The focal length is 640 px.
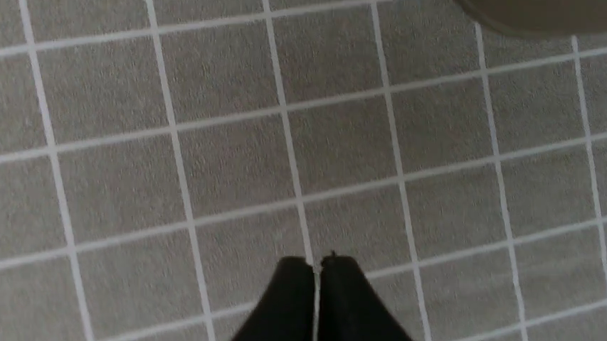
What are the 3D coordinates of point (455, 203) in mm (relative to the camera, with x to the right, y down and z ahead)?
(69, 15, 291)

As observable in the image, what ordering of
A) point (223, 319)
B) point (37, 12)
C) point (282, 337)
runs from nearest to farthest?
1. point (282, 337)
2. point (37, 12)
3. point (223, 319)

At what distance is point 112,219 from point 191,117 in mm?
52

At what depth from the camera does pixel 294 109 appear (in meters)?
0.272

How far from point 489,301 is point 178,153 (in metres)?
0.156

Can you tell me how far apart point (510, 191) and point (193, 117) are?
0.485ft

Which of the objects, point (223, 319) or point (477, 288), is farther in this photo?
point (477, 288)

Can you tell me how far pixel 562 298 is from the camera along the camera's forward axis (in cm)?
30.8

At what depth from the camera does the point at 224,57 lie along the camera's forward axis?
263 millimetres

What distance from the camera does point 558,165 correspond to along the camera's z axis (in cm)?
30.2

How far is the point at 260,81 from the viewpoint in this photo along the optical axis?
26.7 cm

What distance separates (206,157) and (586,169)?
0.587ft

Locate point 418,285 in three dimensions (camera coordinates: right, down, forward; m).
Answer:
(0.051, 0.052, 0.291)

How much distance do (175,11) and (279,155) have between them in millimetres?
73

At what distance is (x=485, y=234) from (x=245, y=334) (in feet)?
0.742

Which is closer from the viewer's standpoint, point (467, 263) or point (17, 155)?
point (17, 155)

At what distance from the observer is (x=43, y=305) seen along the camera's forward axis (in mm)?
254

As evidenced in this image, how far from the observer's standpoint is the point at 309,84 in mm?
272

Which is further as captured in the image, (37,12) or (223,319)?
(223,319)

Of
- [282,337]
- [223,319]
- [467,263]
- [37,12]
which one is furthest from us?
[467,263]

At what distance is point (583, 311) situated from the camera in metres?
0.311

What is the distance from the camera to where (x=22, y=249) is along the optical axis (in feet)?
0.823

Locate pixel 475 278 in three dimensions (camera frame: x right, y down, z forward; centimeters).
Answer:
(7.9, 4.9, 29.6)
